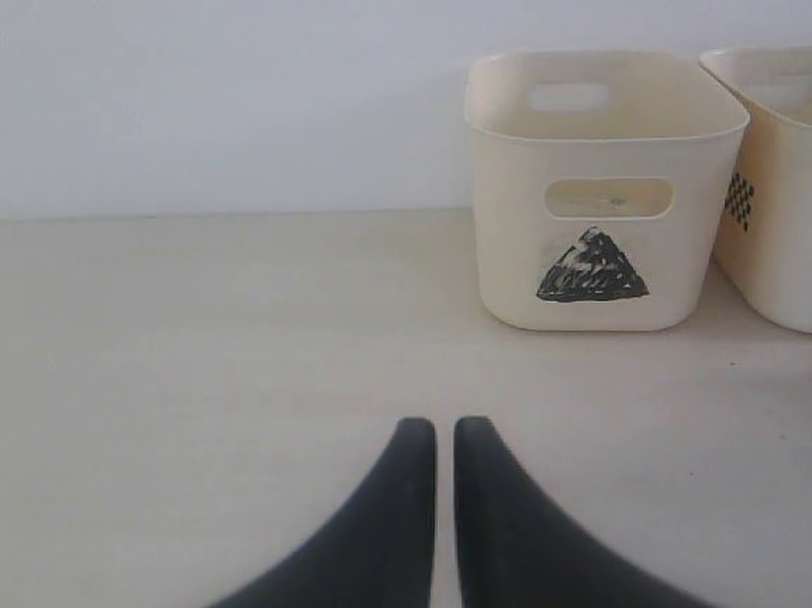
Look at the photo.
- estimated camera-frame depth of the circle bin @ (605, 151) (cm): 40.1
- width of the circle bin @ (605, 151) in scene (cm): 15.8
